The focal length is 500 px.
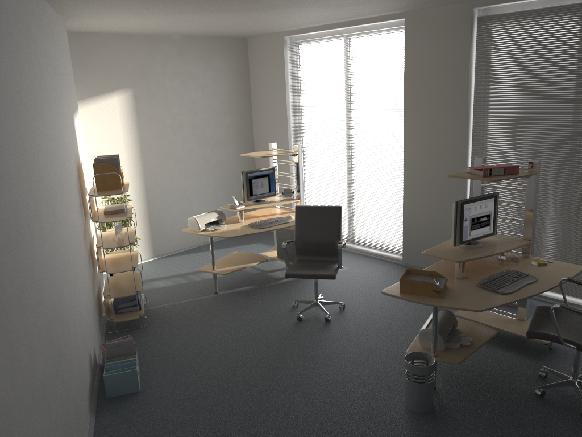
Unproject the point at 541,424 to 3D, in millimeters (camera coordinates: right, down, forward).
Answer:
(1670, 1371, 3354)

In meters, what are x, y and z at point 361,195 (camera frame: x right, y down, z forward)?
(0.94, -0.31, 6.72)

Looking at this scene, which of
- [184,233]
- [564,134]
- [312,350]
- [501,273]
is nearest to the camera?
[501,273]

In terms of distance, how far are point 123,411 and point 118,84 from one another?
4.20 meters

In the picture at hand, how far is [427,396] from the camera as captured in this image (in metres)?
3.49

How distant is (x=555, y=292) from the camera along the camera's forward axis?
523 centimetres

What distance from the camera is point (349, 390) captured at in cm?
383

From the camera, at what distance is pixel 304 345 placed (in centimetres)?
452

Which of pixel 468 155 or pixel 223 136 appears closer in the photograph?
pixel 468 155

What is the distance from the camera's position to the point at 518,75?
196 inches

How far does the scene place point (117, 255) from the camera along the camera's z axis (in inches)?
208

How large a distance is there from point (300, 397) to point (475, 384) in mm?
1332

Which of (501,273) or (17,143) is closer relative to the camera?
(17,143)

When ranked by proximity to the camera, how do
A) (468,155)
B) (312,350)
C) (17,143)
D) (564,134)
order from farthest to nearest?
(468,155) > (564,134) > (312,350) > (17,143)

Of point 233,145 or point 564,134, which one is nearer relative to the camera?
point 564,134

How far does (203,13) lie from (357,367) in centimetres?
366

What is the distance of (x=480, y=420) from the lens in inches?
135

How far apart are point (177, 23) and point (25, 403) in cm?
458

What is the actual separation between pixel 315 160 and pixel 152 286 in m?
2.85

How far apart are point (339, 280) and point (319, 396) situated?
7.62 ft

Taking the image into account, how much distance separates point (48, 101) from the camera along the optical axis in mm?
3484

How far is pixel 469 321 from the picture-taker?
4.22 meters

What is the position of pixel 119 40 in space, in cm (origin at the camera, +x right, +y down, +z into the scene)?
(-214, -222, 629)
